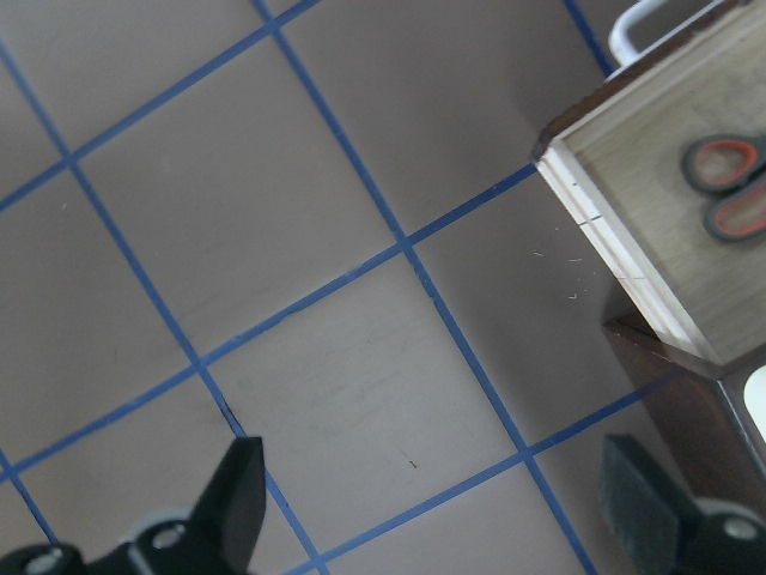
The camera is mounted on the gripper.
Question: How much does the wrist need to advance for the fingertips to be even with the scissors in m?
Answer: 0.251 m

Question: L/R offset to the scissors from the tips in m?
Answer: right: 0.231 m

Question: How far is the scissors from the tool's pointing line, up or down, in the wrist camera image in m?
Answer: up: 0.121 m

